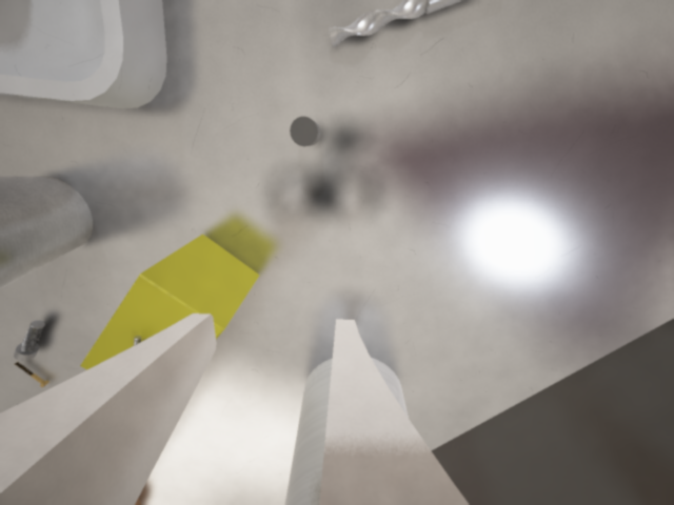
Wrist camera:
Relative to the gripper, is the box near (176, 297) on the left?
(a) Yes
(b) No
a
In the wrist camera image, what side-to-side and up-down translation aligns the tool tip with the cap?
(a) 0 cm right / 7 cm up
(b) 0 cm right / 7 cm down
a
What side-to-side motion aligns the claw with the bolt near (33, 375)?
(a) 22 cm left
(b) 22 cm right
a
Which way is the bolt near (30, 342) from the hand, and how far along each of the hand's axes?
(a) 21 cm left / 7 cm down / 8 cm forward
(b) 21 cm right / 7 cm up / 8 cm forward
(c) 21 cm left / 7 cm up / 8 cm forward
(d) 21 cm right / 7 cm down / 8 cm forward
a
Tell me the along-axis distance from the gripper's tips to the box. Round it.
3 cm.
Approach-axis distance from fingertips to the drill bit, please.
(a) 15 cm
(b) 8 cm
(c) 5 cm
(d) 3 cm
b
